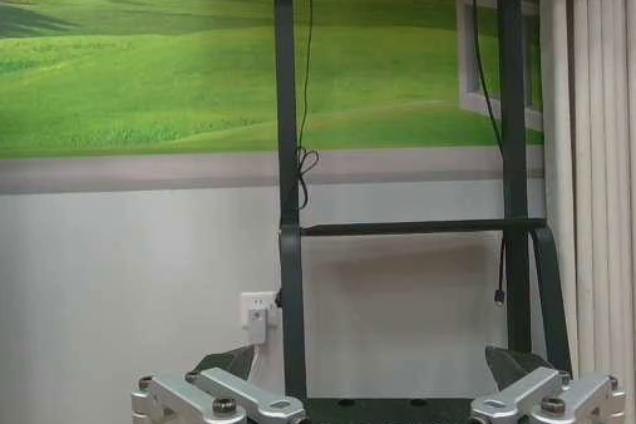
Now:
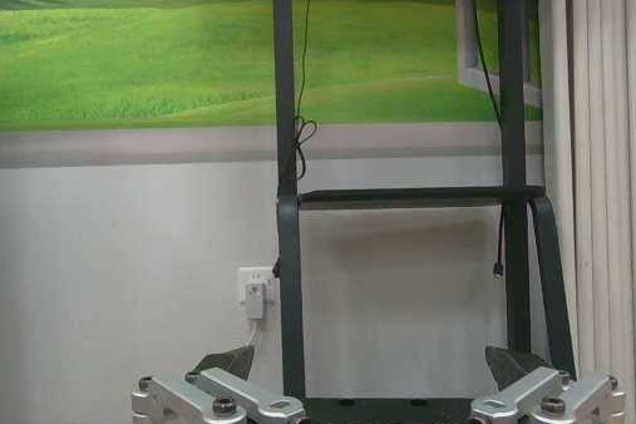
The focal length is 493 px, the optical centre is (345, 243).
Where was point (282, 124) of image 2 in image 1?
[284, 153]
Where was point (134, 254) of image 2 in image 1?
[137, 279]
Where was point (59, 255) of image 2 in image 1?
[63, 280]
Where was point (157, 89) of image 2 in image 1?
[159, 115]
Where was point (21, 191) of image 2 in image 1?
[25, 217]
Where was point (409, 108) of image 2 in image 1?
[410, 133]
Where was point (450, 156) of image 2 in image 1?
[452, 180]
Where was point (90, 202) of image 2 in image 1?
[94, 228]
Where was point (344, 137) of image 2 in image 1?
[345, 162]
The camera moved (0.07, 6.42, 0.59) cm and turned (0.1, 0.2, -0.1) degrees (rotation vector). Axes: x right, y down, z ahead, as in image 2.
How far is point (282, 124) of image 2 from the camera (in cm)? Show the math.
Same point in image 1: (284, 153)
Lens distortion: small
With the camera's turn undone = (284, 153) rotated by (-0.1, -0.2, 0.1) degrees = (282, 154)
Shift in y = 154 - 124 = 30 px
Pixels from centre = 154 - 243 = -89 px
Depth = (focal length · move down - pixels from centre · move ahead) / shift = (493 · 6.42 - (-89) · 0.59) / 30 = (3165.06 - (-52.51)) / 30 = 3217.57 / 30 = 107.3 cm
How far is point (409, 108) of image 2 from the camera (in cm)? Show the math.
Same point in image 1: (410, 133)
Lens distortion: small
With the camera's turn undone = (410, 133) rotated by (-0.1, -0.2, 0.1) degrees = (408, 134)
Shift in y = 134 - 108 = 26 px
Pixels from centre = 134 - 243 = -109 px
Depth = (focal length · move down - pixels from centre · move ahead) / shift = (493 · 6.42 - (-109) · 0.59) / 26 = (3165.06 - (-64.31)) / 26 = 3229.37 / 26 = 124.2 cm
